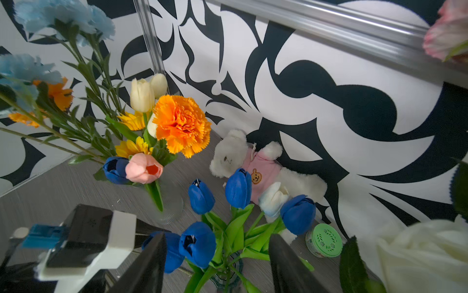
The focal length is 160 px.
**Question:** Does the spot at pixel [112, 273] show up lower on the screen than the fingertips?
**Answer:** yes

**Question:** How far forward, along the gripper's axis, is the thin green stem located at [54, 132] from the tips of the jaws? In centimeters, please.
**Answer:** approx. 12.9 centimeters

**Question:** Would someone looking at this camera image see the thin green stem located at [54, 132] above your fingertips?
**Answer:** yes

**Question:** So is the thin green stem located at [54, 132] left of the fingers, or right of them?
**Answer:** left

